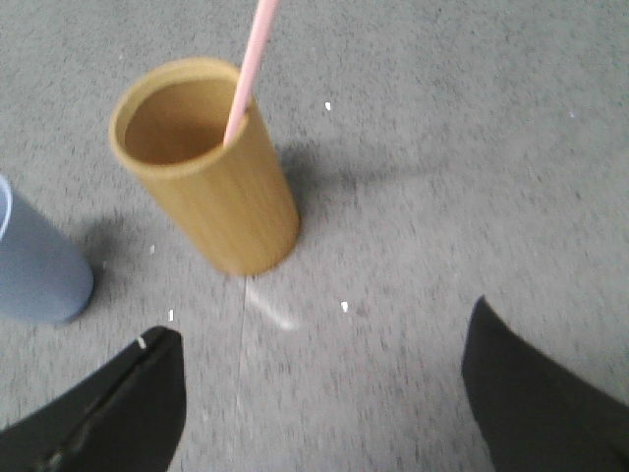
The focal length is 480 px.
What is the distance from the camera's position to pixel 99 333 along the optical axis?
0.358 meters

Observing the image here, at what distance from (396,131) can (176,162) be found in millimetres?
177

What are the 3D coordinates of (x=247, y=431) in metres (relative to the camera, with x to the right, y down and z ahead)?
(-0.040, 0.129, 0.304)

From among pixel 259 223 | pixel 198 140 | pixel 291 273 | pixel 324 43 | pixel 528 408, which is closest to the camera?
pixel 528 408

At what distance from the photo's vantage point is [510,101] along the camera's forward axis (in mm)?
385

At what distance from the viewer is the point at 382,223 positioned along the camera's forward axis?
0.355 m

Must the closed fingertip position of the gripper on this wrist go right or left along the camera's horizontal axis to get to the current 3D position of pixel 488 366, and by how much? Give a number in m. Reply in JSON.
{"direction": "right", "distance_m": 0.033}

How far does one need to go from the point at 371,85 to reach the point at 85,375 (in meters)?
0.320

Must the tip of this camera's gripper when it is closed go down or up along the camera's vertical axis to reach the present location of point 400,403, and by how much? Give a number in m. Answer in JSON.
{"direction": "down", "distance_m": 0.076}

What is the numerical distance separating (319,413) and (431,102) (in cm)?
25.7

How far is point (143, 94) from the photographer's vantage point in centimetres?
28.2

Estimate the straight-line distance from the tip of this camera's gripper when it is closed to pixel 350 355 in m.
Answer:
0.205

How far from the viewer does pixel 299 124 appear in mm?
417

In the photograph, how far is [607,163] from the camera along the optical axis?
343 mm

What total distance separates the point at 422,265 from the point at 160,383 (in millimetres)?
257

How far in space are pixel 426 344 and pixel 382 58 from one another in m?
0.258

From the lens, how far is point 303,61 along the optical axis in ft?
1.485

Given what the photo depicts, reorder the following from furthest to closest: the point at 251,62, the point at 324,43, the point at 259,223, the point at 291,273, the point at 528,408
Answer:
the point at 324,43, the point at 291,273, the point at 259,223, the point at 251,62, the point at 528,408

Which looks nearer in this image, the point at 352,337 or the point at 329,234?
the point at 352,337

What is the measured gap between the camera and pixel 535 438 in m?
0.082

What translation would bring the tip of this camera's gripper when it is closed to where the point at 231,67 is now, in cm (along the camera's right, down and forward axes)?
(-4.8, -12.0, 15.6)

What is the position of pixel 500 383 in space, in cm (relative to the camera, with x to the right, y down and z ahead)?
(3.7, 3.1, 9.4)

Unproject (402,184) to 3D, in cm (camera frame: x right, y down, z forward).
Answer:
(6.9, -3.1, 36.8)

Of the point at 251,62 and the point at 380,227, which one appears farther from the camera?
the point at 380,227

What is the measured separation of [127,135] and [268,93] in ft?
0.631

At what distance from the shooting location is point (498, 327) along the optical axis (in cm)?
10.4

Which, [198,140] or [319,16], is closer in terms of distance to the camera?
[198,140]
